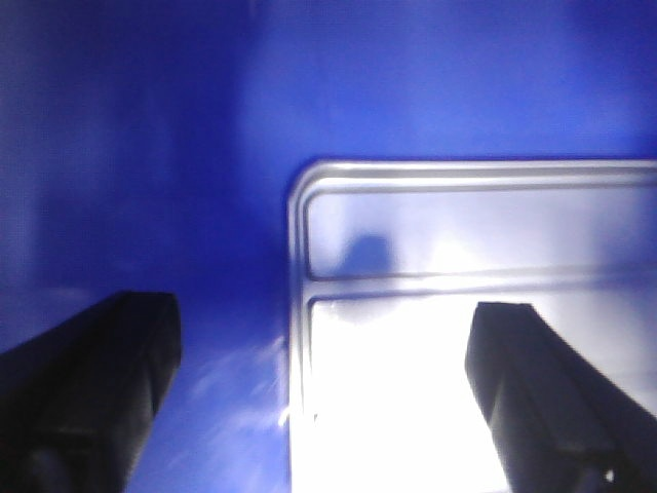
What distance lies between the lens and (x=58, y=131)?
0.19 m

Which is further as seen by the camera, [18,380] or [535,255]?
[535,255]

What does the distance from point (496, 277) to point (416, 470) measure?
0.263 ft

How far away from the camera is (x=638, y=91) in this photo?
224 mm

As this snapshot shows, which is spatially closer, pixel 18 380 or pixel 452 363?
pixel 18 380

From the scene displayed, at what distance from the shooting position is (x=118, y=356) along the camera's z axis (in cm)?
8.9

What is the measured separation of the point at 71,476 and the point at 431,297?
5.96 inches

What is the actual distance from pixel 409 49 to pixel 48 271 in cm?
16.7

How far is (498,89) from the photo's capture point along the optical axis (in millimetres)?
215

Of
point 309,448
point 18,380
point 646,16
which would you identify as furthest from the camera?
point 646,16

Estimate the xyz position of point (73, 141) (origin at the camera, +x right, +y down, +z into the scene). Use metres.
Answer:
(-0.092, -0.031, 0.193)

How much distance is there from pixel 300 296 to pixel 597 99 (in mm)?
154

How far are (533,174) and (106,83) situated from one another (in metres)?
0.17

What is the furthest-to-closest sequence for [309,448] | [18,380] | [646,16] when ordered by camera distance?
1. [646,16]
2. [309,448]
3. [18,380]

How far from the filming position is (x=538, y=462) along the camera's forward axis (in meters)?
0.08

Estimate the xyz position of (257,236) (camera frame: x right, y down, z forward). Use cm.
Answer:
(-2.3, 0.5, 19.8)

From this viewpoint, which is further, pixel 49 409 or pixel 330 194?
pixel 330 194

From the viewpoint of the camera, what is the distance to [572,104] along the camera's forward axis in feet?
0.72

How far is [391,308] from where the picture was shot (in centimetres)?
19.7

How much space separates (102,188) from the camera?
19.4 centimetres

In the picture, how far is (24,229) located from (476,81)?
18.8 centimetres

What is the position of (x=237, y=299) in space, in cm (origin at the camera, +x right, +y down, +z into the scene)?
(-3.0, 2.9, 19.5)

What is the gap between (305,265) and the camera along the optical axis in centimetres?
19.7
